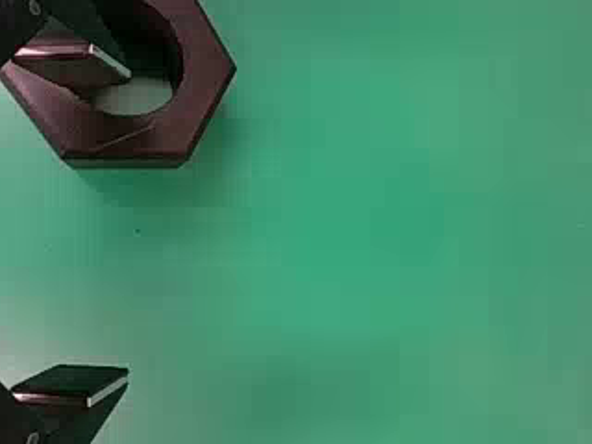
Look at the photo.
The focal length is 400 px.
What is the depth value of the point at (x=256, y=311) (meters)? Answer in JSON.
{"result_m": 0.256}
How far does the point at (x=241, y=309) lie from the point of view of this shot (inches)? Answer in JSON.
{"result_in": 9.9}
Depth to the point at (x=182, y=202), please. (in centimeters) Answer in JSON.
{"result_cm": 23.9}
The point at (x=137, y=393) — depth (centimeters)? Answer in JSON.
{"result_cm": 23.4}
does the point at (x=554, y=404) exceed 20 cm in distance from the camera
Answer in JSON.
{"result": true}
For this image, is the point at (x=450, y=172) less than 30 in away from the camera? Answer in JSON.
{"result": true}
